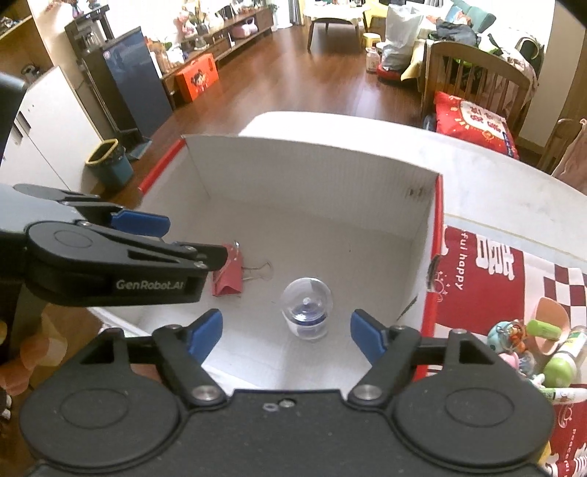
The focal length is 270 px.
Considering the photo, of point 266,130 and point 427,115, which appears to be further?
point 427,115

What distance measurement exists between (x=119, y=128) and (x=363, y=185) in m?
2.176

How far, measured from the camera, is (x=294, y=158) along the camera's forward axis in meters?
0.264

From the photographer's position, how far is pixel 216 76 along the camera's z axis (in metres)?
2.240

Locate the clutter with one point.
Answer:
[543,345]

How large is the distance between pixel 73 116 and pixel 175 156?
5.511ft

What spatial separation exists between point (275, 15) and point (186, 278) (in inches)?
184.31

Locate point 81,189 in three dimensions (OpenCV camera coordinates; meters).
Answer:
(-1.386, -0.411, 1.409)

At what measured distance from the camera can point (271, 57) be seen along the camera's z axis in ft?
8.129

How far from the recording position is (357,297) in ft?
0.891

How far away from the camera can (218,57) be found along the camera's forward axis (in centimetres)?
230.5

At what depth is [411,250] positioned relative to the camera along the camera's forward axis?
0.283m

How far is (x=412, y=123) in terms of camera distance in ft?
5.215

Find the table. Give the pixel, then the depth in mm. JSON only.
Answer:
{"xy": [495, 184], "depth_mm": 330}

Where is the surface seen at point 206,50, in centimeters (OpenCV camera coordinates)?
(-82.3, -201.3, 210.6)

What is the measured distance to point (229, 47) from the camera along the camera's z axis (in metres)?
2.431

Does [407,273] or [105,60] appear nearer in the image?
[407,273]

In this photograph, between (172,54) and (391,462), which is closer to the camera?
(391,462)

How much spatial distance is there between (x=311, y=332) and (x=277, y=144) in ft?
0.591

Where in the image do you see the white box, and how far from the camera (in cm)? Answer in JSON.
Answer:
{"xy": [312, 191], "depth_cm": 29.2}
